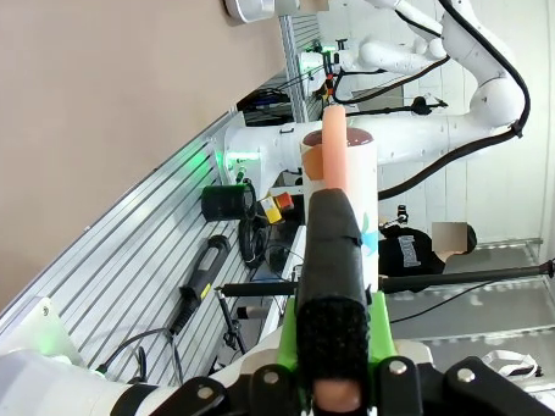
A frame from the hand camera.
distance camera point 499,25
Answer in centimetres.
Around 339 cm.
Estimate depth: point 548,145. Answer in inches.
Around 145 in.
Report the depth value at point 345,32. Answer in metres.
Around 3.60 m.
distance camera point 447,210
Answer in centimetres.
Around 430 cm.
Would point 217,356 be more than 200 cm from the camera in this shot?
No.
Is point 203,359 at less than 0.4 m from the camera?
No.
